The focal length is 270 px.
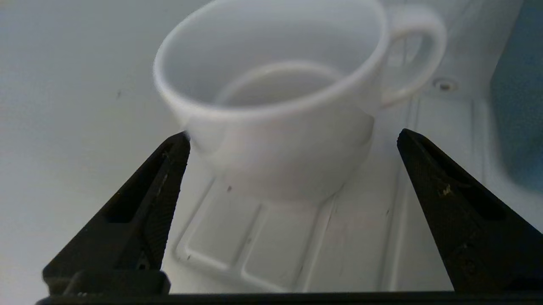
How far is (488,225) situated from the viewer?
0.071 metres

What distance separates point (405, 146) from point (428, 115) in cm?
5.4

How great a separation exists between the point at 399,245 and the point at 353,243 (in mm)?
19

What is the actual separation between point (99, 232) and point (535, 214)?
0.158 metres

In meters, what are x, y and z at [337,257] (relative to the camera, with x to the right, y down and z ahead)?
(0.029, 0.047, 0.121)

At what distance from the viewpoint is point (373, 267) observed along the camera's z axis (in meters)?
0.114

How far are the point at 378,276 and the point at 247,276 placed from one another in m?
0.057

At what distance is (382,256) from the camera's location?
11.6 centimetres

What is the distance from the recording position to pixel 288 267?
123mm

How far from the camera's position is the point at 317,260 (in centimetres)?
12.2

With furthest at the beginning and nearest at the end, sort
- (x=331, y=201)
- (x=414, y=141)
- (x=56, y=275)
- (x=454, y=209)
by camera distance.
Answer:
(x=331, y=201) → (x=414, y=141) → (x=454, y=209) → (x=56, y=275)

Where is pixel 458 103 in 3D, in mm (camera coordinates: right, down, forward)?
(104, -27, 150)

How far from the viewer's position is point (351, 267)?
0.382 feet

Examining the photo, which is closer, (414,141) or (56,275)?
(56,275)

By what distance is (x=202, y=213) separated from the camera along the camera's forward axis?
150 mm

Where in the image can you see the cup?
[275, 127]

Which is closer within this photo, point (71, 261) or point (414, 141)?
point (71, 261)

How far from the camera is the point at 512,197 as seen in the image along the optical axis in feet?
0.384
